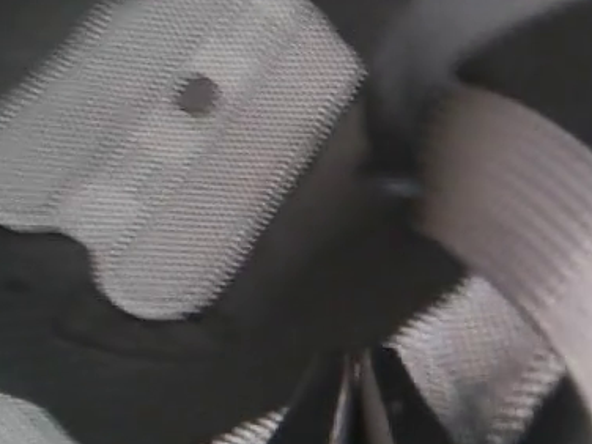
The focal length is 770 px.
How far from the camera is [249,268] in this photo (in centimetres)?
24.0

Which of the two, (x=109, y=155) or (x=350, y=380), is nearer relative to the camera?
(x=350, y=380)

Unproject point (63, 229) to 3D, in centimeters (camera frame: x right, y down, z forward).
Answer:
(-6.9, 0.2, 23.9)

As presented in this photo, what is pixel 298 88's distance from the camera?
251 mm

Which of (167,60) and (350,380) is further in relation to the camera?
(167,60)

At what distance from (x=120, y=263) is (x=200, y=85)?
0.201 ft

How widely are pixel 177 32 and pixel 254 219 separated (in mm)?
66

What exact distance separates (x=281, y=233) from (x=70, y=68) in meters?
0.083

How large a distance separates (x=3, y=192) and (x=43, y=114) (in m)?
0.027

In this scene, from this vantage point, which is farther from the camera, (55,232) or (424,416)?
(55,232)

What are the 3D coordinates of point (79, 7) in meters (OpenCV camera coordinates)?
(-0.067, -0.067, 0.249)

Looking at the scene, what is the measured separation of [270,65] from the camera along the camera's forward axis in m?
0.252

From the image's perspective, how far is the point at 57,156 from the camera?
0.798ft

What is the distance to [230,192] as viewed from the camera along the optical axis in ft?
0.802

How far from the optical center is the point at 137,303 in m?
0.235

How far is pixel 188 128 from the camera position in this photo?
0.814ft

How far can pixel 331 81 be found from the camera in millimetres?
252

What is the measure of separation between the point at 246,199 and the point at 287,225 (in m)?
0.015

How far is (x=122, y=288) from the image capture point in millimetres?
236

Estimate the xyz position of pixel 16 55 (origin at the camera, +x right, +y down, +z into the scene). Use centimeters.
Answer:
(-8.5, -5.1, 24.5)
